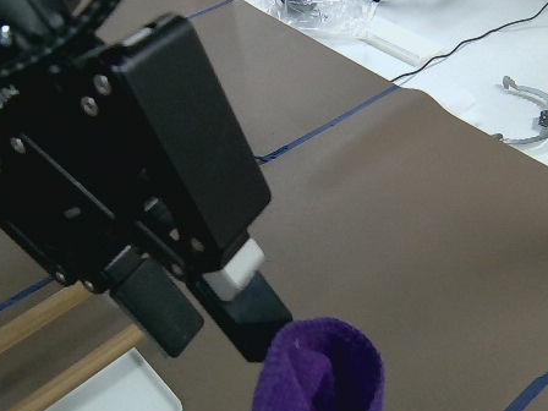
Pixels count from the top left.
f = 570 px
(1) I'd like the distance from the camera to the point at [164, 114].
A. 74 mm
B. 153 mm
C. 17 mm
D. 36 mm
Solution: B
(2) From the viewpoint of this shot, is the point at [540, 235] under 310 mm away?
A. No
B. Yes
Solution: A
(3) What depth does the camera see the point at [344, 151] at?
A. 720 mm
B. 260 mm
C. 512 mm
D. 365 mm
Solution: A
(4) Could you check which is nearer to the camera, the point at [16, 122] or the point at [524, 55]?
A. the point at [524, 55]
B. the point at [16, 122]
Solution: B
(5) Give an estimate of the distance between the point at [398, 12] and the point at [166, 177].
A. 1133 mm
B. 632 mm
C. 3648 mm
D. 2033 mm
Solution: A
